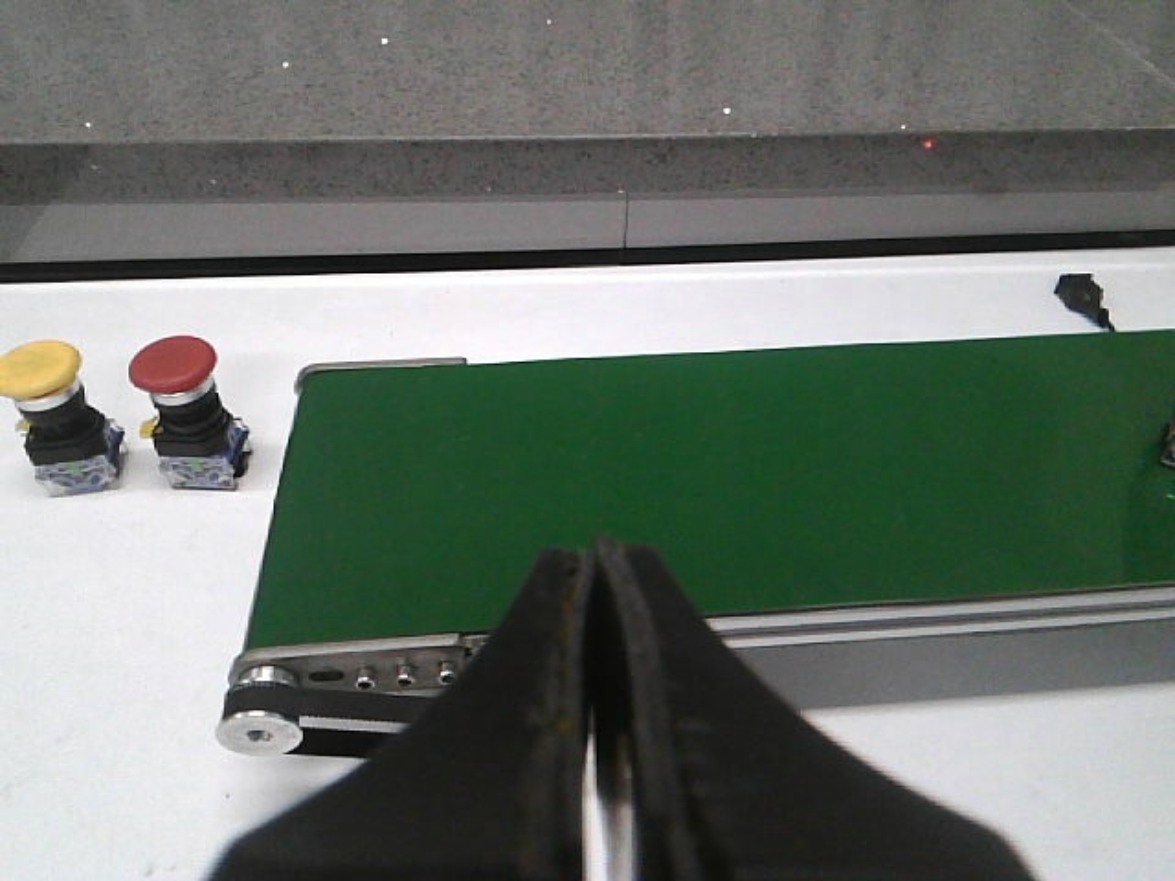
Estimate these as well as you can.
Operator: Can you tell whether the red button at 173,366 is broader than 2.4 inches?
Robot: no
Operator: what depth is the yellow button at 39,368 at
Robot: about 16.5 inches
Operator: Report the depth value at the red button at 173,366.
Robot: about 16.6 inches
